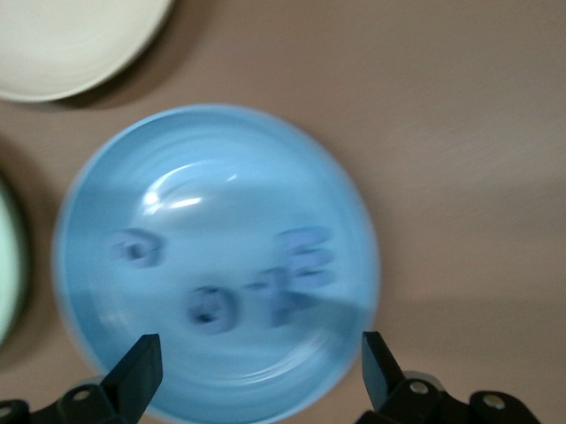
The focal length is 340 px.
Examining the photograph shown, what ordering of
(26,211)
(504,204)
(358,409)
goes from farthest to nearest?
(26,211) → (358,409) → (504,204)

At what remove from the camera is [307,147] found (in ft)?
0.66

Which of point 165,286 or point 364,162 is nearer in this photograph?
point 364,162

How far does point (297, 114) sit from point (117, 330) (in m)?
0.18

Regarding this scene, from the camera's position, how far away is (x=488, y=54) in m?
0.20

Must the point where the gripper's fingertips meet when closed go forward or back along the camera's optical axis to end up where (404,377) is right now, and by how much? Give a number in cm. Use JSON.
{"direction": "back", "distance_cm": 5.0}

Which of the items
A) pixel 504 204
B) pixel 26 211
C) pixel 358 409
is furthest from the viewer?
pixel 26 211

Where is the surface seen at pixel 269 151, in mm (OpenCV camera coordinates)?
(-10, -38, 211)

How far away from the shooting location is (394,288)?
0.702 feet

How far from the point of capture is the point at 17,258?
0.802 feet

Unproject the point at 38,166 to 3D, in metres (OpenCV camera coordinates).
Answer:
(-0.179, -0.034, 0.246)

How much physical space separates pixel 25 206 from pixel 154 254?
11.2 cm

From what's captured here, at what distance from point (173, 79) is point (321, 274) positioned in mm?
159

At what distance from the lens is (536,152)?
19.5 cm

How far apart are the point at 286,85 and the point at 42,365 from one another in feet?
0.90

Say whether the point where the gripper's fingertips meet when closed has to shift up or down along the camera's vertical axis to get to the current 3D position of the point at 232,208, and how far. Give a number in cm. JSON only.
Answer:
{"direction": "up", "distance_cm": 6.3}

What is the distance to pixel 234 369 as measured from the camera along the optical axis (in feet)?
0.75

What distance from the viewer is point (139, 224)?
0.750 ft

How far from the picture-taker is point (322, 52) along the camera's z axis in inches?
8.23

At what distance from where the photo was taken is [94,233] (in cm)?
22.1

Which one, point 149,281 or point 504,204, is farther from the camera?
point 149,281

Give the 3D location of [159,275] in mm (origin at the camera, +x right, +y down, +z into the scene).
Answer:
(-86, 42, 233)

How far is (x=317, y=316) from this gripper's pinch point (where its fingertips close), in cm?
6.1

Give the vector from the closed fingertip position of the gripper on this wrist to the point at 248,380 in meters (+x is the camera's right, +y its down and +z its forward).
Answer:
(-0.013, 0.050, 0.060)

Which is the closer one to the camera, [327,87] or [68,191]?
[327,87]

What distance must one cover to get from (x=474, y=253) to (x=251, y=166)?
0.15m

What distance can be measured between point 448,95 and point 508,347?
15.6cm
